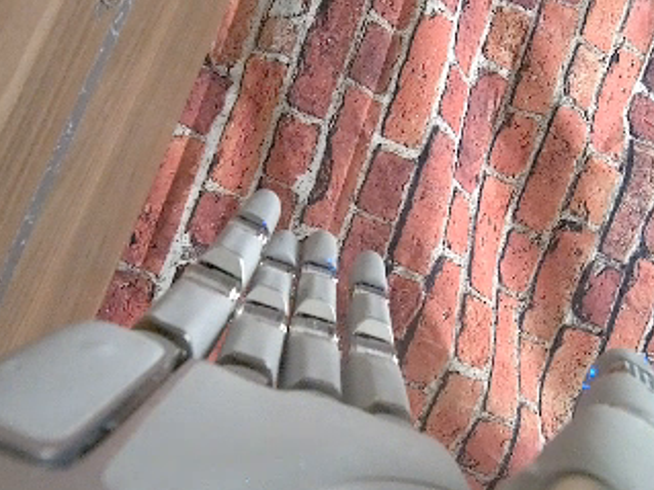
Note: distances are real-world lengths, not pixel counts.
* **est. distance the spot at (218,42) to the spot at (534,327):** 625 millimeters.
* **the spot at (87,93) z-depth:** 357 millimeters.
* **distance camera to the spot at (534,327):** 718 millimeters.
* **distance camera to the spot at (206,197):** 646 millimeters.
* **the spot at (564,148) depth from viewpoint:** 694 millimeters.
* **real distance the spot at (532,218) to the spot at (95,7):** 629 millimeters.
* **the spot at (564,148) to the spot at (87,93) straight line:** 641 millimeters.
